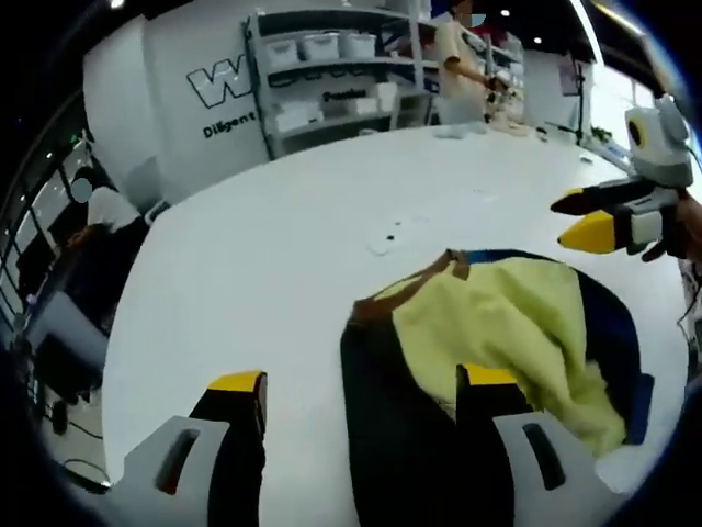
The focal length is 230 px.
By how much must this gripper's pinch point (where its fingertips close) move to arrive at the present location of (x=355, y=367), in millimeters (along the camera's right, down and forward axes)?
(3, 31, 45)

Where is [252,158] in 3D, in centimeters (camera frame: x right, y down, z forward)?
(-101.6, -102.9, 197.9)

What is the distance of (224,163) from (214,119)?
470 mm

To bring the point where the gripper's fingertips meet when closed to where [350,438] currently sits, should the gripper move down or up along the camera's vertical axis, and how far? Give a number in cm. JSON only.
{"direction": "down", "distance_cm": 7.1}

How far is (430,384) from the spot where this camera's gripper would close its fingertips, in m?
0.066

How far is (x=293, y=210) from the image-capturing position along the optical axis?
39.6 cm

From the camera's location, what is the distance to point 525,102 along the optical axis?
100.03 inches

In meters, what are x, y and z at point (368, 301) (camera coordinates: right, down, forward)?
(0.011, 0.034, 0.207)

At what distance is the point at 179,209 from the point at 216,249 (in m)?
0.401

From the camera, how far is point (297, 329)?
0.214 m

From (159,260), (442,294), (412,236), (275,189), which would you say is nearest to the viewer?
(442,294)

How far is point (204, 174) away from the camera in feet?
5.853

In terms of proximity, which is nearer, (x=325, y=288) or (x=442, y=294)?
(x=442, y=294)

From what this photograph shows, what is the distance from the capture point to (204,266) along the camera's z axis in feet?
1.015

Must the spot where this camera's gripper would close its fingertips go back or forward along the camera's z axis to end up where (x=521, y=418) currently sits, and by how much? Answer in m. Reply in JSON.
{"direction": "back", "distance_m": 0.071}

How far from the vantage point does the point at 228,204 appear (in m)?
0.476

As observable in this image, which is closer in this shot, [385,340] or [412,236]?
[385,340]

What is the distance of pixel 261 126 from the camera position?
6.123 ft

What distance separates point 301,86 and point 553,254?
2.502 metres

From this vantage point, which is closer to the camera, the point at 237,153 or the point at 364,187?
the point at 364,187

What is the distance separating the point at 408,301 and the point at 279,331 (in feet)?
0.417

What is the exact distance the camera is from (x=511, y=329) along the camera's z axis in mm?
123

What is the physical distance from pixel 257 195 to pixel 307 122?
4.907 feet

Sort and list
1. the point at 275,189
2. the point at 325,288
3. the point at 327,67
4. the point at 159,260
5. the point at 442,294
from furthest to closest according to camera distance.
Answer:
the point at 327,67 → the point at 275,189 → the point at 159,260 → the point at 325,288 → the point at 442,294

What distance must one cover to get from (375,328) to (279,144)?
1.774 m

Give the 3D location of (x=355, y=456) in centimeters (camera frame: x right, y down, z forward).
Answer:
(0.0, 12.9, 11.7)

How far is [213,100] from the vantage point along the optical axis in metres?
1.461
